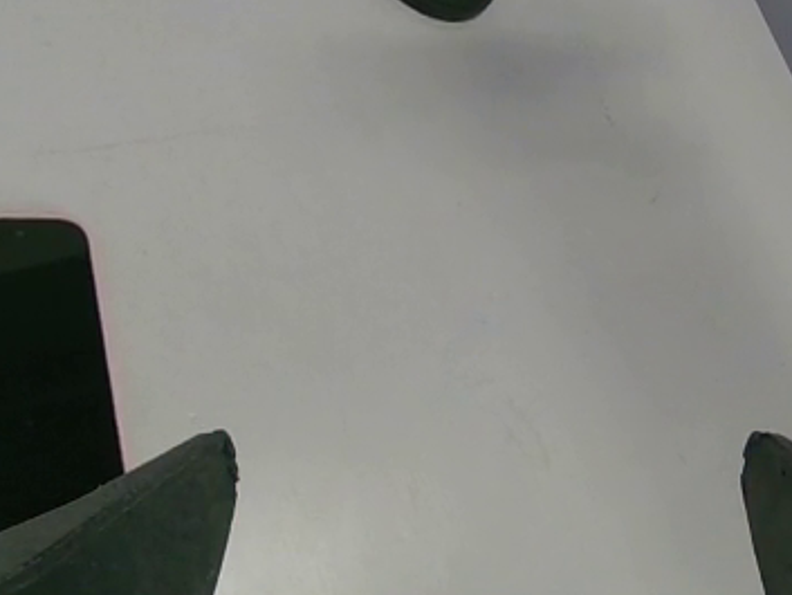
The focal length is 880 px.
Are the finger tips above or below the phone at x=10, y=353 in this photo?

Below.

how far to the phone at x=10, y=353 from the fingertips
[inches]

11.6 in.

